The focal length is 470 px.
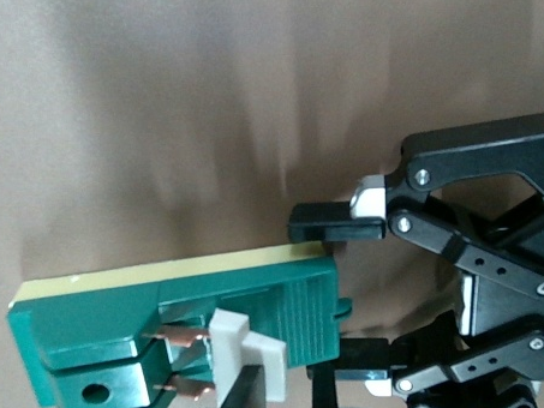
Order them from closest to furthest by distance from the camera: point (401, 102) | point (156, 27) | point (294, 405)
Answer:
point (156, 27) → point (401, 102) → point (294, 405)

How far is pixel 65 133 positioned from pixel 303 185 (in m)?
0.090

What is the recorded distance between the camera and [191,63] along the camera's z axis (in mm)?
170

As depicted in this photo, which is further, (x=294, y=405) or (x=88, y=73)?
(x=294, y=405)

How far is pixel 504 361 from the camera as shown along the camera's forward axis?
175mm

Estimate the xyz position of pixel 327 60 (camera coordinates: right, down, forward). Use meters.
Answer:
(0.021, -0.054, 0.177)

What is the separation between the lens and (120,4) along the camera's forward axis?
0.527 ft

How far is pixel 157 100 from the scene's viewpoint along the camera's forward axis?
6.80 inches

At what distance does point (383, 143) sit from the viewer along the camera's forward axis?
19.2 cm

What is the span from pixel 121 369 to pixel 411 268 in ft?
0.439

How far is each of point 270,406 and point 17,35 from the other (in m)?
0.190

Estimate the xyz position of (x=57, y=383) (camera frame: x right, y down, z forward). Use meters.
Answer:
(-0.070, 0.059, 0.154)

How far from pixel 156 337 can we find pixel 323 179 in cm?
8.9

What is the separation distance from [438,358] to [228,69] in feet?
0.471

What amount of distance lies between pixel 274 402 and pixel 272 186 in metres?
0.114

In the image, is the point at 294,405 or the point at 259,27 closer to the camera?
the point at 259,27

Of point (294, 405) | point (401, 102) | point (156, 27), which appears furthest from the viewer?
point (294, 405)

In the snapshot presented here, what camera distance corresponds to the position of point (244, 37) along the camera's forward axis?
0.170 meters

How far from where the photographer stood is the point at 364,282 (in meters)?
0.215

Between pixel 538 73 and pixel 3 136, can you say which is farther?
pixel 538 73

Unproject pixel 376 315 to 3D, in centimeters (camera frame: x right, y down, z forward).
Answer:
(5.2, 5.5, 22.3)

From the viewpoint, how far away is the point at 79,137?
173mm

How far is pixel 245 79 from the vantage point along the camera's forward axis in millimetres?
175
